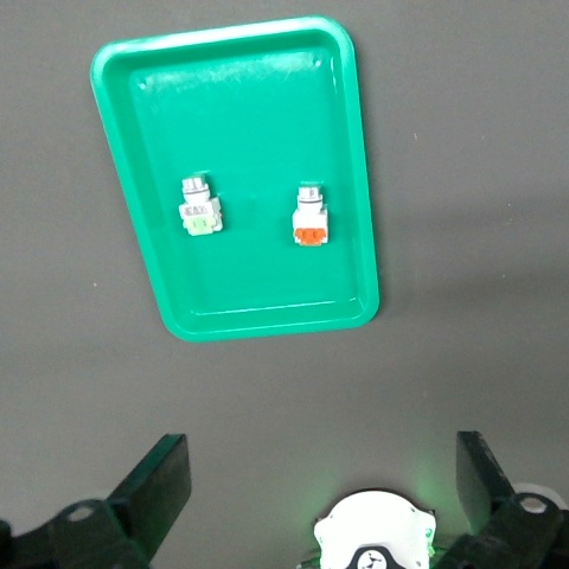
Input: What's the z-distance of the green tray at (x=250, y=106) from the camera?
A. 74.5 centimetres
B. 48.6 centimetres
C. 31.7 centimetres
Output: B
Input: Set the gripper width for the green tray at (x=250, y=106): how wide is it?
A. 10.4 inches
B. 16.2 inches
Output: A
